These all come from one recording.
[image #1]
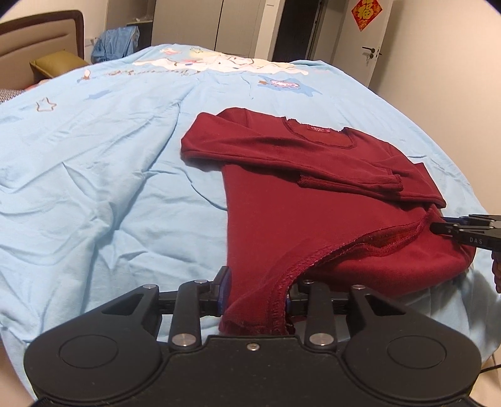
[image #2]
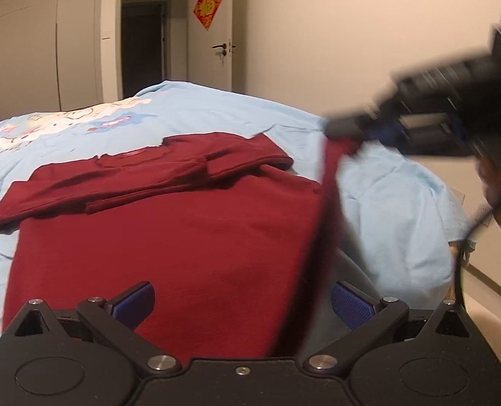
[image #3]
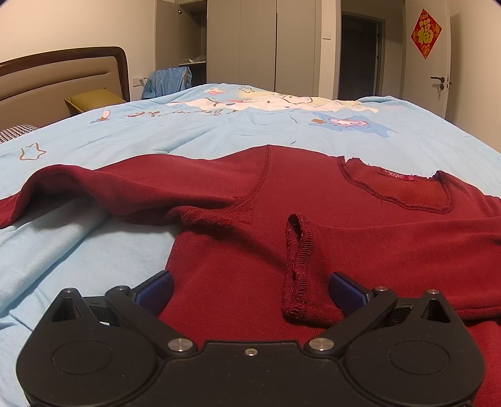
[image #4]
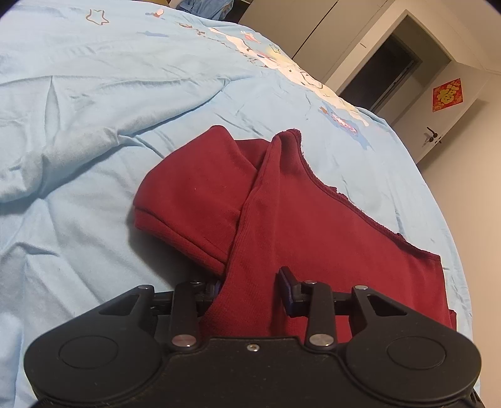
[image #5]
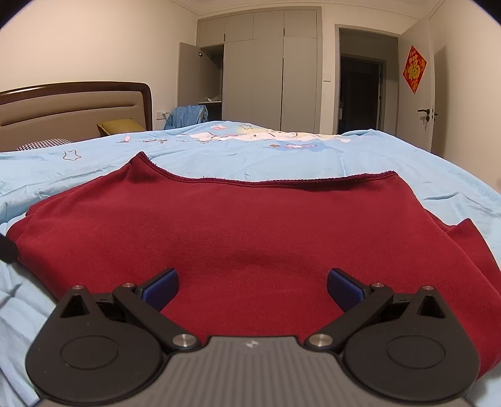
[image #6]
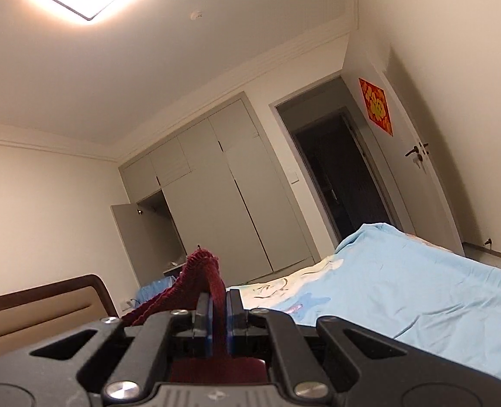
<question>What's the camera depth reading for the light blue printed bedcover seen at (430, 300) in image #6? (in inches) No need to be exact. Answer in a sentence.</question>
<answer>It's roughly 21 inches from the lens.</answer>
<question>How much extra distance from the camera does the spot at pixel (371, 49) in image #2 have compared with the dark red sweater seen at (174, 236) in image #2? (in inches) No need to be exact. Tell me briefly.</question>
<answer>43 inches, approximately.</answer>
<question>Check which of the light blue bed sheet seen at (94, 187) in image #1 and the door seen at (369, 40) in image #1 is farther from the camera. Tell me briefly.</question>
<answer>The door.</answer>
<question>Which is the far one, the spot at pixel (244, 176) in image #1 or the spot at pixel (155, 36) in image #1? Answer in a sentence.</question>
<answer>The more distant is the spot at pixel (155, 36) in image #1.</answer>
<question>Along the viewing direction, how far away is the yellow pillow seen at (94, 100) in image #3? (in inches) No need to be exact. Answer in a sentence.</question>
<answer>That's 50 inches.</answer>
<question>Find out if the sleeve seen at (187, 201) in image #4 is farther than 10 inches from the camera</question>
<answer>No.</answer>
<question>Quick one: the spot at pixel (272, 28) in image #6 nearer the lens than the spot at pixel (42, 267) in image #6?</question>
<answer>No.</answer>
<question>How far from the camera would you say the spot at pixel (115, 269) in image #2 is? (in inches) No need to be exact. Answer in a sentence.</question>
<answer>It's 9 inches away.</answer>
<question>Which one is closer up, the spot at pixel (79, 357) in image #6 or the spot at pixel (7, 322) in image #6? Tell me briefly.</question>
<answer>the spot at pixel (79, 357) in image #6</answer>
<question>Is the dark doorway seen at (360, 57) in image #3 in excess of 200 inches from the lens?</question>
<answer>No.</answer>
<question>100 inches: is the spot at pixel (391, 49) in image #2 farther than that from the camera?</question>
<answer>No.</answer>
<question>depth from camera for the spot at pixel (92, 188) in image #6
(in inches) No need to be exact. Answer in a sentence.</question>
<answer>The camera is 124 inches from the spot at pixel (92, 188) in image #6.</answer>
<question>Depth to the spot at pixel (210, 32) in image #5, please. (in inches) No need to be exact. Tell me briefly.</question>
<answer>Close to 99 inches.</answer>
